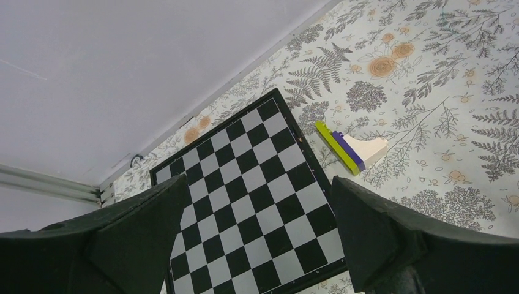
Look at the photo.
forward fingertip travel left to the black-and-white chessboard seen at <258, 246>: 6cm.
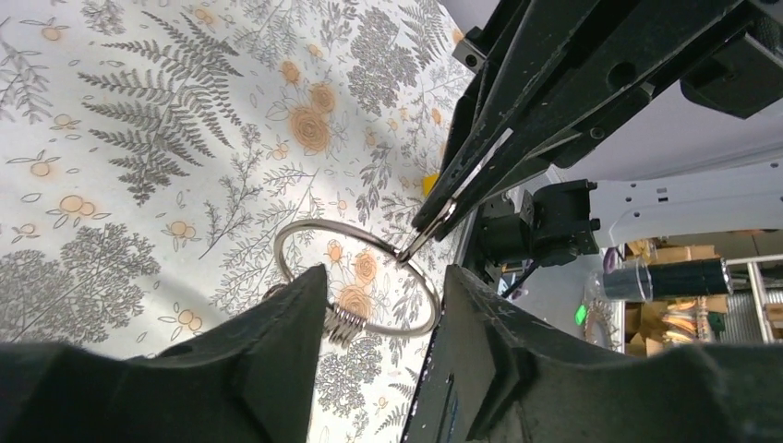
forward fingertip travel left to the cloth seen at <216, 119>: 18cm.
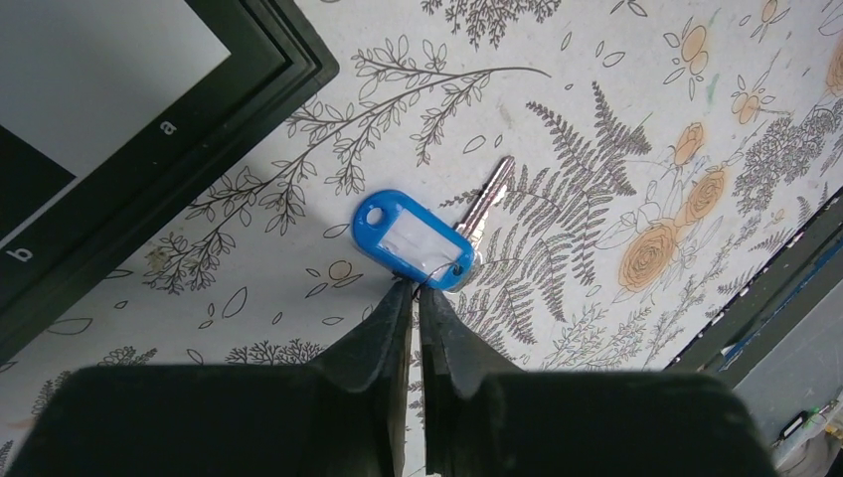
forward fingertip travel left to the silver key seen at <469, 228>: 2cm.
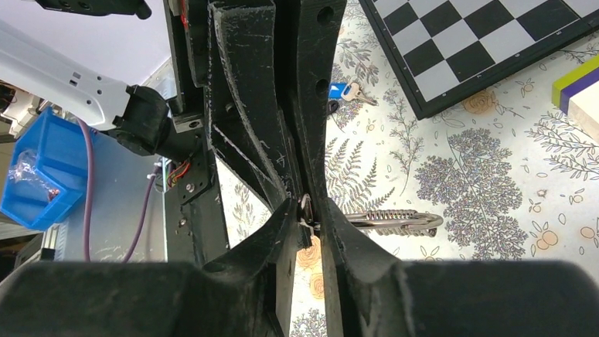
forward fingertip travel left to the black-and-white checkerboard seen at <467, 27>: 25cm.
